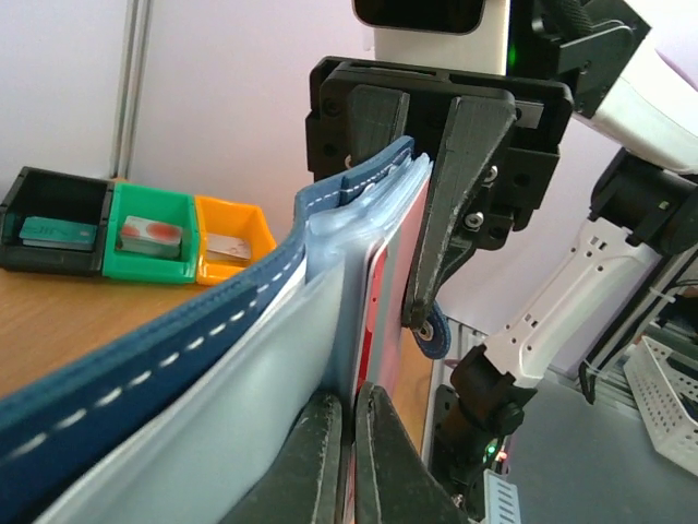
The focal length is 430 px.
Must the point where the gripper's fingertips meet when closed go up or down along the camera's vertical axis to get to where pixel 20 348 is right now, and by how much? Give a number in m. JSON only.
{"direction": "down", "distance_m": 0.064}

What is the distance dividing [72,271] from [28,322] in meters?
0.087

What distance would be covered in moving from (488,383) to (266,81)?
603mm

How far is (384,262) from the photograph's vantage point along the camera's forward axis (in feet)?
0.281

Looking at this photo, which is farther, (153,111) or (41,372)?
(153,111)

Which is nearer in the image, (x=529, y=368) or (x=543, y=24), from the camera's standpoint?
(x=543, y=24)

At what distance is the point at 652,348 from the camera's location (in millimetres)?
878

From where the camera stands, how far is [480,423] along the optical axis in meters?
0.496

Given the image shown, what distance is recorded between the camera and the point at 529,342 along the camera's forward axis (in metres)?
0.460

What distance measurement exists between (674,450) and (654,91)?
2.136 ft

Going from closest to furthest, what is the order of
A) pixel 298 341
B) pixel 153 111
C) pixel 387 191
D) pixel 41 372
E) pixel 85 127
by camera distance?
pixel 298 341
pixel 387 191
pixel 41 372
pixel 85 127
pixel 153 111

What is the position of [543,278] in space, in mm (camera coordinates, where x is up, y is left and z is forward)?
(-36, -357, 767)

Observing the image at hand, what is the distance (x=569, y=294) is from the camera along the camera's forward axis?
440mm

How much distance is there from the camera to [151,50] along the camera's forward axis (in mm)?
776

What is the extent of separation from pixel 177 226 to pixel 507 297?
605 mm

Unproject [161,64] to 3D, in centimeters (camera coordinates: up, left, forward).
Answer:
(35.7, 33.9, 78.1)

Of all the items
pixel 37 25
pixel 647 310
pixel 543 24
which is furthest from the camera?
pixel 647 310

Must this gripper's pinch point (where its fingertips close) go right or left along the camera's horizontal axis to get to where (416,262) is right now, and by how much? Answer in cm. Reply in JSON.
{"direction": "right", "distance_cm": 1.9}

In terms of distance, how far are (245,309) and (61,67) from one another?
31.63 inches

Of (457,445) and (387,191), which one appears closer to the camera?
(387,191)

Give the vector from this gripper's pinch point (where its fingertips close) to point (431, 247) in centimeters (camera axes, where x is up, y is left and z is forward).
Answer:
(3.7, -2.4, 2.5)

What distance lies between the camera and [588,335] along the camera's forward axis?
77.3 centimetres

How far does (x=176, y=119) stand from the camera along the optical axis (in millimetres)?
815

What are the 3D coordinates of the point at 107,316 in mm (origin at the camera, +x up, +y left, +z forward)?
(-73, 304, 542)

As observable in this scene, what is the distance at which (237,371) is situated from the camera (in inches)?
2.47

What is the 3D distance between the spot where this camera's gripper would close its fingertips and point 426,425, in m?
0.530

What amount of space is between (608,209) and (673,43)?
0.354 meters
